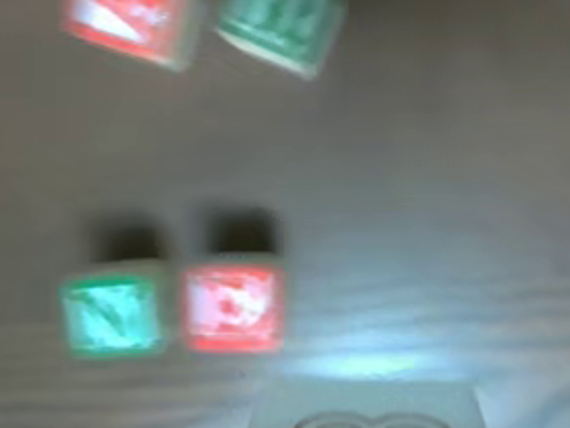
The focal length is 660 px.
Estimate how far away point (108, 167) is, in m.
0.26
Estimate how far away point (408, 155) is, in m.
0.25
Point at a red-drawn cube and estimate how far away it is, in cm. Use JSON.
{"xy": [234, 305], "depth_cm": 23.5}
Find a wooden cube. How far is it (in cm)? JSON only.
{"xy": [130, 3], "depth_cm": 21.8}
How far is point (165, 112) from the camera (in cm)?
25.4
